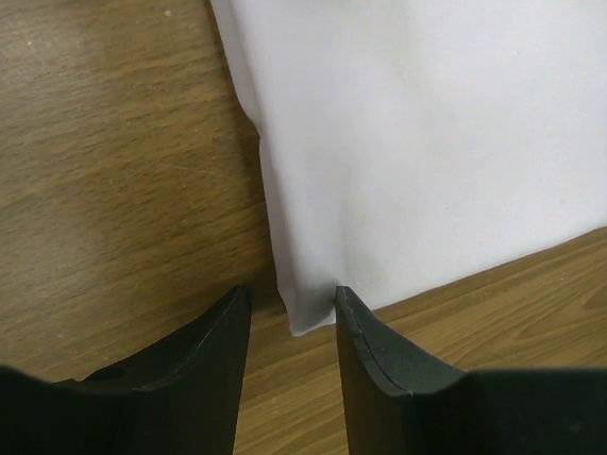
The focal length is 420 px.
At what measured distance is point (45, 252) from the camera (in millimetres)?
124

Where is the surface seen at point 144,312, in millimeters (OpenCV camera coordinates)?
(-54, 29, 142)

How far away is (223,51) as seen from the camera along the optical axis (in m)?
0.119

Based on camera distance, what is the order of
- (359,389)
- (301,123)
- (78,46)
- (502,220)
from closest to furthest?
1. (359,389)
2. (78,46)
3. (301,123)
4. (502,220)

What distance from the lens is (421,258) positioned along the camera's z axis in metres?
0.157

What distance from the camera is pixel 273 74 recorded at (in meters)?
0.121

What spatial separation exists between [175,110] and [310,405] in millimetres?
138

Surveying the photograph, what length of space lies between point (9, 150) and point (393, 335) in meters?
0.110

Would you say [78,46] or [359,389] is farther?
[78,46]

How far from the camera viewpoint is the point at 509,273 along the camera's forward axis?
19.5 cm

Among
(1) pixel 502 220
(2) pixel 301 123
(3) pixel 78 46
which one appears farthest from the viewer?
(1) pixel 502 220

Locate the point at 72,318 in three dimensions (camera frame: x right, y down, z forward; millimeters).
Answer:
(-75, 30, 134)

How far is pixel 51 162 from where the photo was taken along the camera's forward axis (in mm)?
115

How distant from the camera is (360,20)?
0.402ft

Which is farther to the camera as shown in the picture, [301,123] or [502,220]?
[502,220]

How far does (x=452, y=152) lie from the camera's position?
14.8 cm

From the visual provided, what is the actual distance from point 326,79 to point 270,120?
0.021m

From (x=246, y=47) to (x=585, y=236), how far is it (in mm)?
186

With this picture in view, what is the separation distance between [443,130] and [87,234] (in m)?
0.120

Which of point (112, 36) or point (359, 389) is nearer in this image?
point (359, 389)

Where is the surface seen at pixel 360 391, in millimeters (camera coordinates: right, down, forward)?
(11, 31, 77)

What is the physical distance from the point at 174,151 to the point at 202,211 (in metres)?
0.021

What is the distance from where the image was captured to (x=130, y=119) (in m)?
0.118
